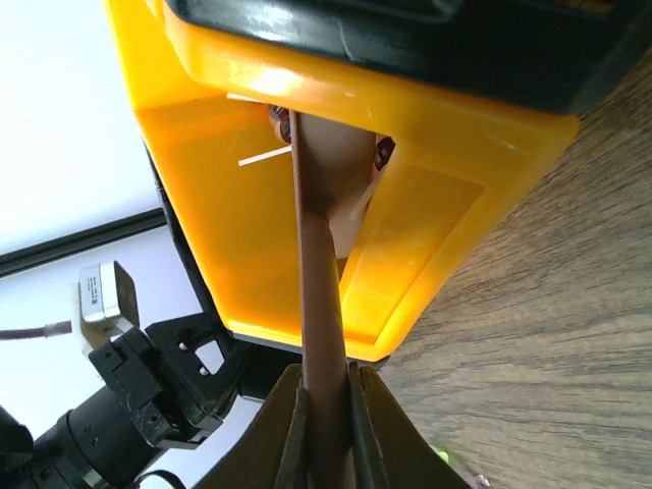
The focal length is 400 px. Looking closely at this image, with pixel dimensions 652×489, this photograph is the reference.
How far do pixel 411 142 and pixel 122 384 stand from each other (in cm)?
20.7

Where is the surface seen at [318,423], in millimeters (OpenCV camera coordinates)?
(-1, 33, 73)

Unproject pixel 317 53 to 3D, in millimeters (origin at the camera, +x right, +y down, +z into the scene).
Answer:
(-1, -30, 63)

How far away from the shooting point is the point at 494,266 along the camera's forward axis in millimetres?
131

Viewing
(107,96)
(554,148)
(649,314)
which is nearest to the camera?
(554,148)

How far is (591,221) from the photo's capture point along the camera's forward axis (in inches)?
3.83

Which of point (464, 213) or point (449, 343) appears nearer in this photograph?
point (464, 213)

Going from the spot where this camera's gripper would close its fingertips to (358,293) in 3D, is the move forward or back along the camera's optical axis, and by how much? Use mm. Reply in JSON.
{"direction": "forward", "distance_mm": 27}

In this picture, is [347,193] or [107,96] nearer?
[347,193]

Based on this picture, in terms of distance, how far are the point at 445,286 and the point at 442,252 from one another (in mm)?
67

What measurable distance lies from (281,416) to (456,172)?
2.14 inches

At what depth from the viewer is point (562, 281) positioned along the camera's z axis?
0.362 ft

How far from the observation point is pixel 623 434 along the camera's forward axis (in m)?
0.110

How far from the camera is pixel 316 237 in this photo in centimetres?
10.5

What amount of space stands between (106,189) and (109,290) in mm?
451

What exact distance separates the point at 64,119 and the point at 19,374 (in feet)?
1.433

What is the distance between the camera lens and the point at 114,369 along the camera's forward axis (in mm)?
215

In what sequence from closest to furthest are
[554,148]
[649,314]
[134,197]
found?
1. [554,148]
2. [649,314]
3. [134,197]

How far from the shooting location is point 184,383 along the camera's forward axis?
0.228m

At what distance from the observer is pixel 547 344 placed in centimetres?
12.3

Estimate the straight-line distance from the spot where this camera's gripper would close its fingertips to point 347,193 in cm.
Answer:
5.4

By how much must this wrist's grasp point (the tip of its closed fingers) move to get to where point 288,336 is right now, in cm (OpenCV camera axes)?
(-1.6, 0.3, 6.7)

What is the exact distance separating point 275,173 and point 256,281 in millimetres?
61

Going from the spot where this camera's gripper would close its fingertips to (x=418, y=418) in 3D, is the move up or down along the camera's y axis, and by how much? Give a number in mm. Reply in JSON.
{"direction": "down", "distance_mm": 62}

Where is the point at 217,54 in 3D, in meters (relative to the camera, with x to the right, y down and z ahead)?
(-0.018, -0.033, 0.068)

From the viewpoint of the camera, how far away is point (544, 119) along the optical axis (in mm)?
61
